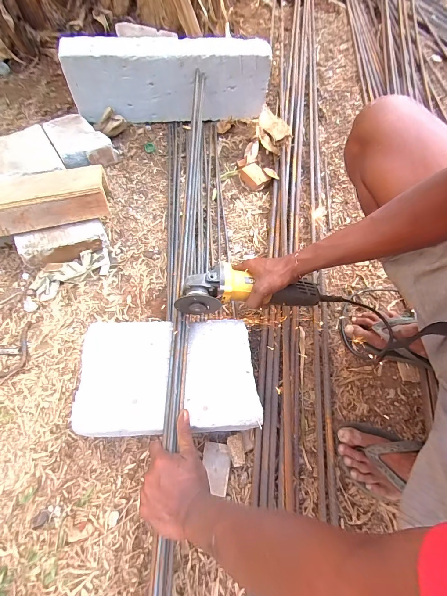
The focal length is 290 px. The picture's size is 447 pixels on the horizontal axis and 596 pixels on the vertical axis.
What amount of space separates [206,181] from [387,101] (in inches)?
22.33

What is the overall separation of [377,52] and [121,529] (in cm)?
197.1

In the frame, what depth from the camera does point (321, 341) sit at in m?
0.67

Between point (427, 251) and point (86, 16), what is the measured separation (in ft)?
4.73

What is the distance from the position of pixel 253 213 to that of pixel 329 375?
50.1 centimetres

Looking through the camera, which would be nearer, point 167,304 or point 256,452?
point 256,452

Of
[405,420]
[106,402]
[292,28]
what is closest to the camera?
[106,402]

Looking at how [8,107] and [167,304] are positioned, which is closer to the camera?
[167,304]

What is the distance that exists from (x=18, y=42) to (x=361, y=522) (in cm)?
184.6

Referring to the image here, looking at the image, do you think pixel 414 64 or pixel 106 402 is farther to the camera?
pixel 414 64

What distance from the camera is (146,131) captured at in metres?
1.02

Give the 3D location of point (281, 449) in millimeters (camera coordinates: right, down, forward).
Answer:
(108, 282, 549)

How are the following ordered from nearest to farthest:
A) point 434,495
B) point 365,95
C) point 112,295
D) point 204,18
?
point 434,495 → point 112,295 → point 204,18 → point 365,95

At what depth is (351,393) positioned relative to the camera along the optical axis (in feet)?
2.05

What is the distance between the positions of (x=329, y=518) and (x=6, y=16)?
178.8 cm

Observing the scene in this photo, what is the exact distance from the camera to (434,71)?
1.33m

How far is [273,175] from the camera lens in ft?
2.96

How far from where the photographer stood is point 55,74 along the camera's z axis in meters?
1.16

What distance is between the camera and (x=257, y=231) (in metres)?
0.82

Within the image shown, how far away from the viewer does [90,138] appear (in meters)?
0.92

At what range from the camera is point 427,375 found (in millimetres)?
636

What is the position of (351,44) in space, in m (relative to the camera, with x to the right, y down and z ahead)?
(0.614, -1.215, 1.410)

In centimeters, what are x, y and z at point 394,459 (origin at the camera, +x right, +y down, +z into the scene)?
(29.5, 28.0, 51.0)
